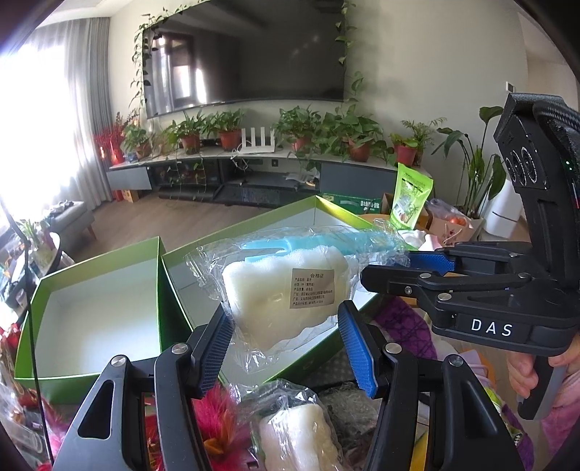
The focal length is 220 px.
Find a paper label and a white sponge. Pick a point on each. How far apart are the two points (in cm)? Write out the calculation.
Paper label: at (313, 288), depth ≈ 10.7 cm
White sponge: at (278, 300), depth ≈ 10.0 cm
Difference in the image plane ≈ 1.7 cm
Depth difference = 10.7 − 10.0 = 0.7 cm
Total distance = √(difference in the image plane² + depth difference²) = √(1.7² + 0.7²) = 1.8 cm
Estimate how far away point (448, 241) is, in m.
1.076
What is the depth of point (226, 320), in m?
0.096
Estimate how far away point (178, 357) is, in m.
0.065
